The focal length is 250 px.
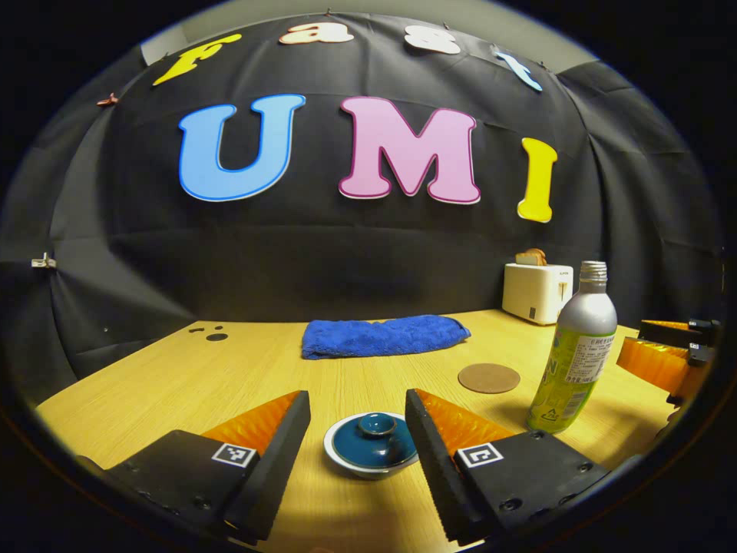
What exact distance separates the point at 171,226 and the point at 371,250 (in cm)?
53.6

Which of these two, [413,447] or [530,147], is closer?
[413,447]

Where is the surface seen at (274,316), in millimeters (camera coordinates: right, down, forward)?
(-252, 121, 612)

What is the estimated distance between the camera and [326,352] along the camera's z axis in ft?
1.40

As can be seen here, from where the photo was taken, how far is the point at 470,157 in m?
0.56

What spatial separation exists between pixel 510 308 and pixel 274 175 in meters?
0.78

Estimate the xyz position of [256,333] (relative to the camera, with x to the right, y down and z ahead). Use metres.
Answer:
(-0.283, 0.164, 0.554)

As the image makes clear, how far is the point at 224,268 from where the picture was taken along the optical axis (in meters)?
0.54

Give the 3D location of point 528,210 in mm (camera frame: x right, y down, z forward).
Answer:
(505, -237, 620)

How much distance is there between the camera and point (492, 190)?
59.7 cm

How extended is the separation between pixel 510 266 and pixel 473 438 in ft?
2.33

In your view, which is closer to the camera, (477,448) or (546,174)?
(477,448)

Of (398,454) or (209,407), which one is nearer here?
(398,454)

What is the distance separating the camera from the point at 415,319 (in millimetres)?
600

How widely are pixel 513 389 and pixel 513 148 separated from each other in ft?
2.44

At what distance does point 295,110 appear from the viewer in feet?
1.50

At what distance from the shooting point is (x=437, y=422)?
0.321 feet

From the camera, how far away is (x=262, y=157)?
1.551 feet

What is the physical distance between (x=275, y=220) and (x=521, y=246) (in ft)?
2.36

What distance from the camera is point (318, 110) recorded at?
46.9 cm

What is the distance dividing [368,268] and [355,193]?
0.21 m

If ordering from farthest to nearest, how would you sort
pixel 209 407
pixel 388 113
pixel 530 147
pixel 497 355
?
pixel 530 147, pixel 388 113, pixel 497 355, pixel 209 407

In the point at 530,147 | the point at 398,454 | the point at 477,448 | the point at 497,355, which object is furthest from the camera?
the point at 530,147
